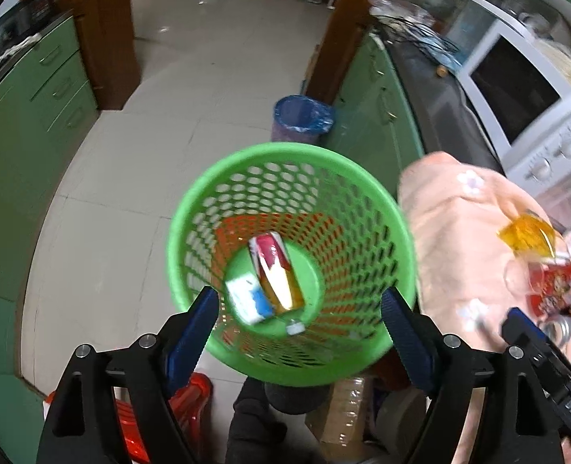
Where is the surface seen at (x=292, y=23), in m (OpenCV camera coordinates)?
(0.039, -2.154, 1.917)

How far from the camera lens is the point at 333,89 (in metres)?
0.98

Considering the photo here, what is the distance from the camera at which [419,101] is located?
0.37 metres

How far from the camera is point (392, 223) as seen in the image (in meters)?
0.28

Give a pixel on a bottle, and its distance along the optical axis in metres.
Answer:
(275,272), 0.411 metres

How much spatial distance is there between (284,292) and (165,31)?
2.50 m

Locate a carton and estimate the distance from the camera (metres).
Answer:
(247, 300), 0.340 metres

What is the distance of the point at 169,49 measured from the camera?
4.624 feet

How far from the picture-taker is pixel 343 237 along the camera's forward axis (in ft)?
1.24

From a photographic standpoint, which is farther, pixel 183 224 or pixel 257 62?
pixel 257 62

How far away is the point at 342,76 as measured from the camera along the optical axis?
35.45 inches

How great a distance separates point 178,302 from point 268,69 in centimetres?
172.2

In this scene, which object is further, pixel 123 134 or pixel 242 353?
pixel 123 134

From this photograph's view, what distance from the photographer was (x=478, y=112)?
39.2 cm

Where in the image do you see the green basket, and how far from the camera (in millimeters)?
(216,189), 276 millimeters

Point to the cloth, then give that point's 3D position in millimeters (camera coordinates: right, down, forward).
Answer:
[452,238], at (208, 10, 263)

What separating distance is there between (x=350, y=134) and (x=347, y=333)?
0.66m

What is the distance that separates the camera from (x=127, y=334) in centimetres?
76.4

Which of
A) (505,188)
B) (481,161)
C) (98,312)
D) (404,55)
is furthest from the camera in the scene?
(98,312)

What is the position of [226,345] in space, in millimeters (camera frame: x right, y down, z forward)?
(-54, 103, 205)

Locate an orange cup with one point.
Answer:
(526, 234)

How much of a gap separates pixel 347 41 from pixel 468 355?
1045mm
